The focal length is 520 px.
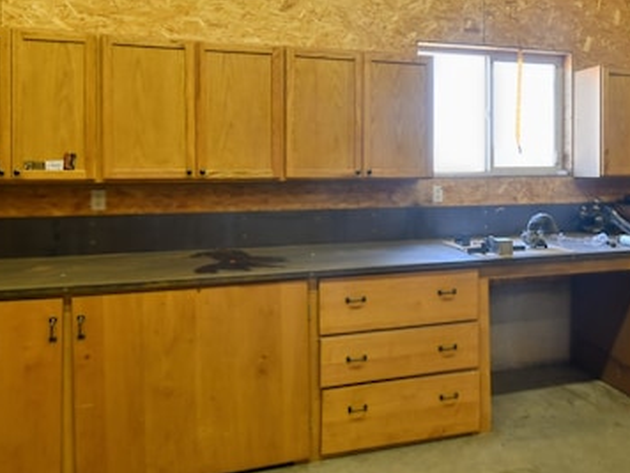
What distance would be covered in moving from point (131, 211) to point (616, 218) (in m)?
2.79

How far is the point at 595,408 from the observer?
108 inches

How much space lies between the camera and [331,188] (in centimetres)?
301

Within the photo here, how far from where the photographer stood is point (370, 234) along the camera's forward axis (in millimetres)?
3008

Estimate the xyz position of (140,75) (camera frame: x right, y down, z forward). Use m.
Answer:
(-0.78, -0.75, 2.52)

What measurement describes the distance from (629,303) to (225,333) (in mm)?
2177

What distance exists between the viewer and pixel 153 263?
261 centimetres

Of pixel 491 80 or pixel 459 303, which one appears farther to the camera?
pixel 491 80

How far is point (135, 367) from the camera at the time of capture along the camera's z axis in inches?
90.2

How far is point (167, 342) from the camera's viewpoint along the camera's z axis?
2.30 metres

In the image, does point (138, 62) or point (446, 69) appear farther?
point (446, 69)

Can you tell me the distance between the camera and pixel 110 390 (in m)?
2.29

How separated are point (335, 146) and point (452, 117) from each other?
0.95 meters

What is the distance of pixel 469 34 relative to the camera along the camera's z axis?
121 inches

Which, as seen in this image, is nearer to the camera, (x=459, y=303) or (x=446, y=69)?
(x=459, y=303)

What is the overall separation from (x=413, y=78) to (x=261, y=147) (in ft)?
2.88

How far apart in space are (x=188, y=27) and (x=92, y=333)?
160 centimetres

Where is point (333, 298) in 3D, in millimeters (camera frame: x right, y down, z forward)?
(94, 268, 2363)

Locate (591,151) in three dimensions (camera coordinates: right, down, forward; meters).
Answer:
(1.75, -0.53, 3.06)

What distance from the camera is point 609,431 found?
2492mm

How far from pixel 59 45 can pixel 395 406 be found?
221 cm
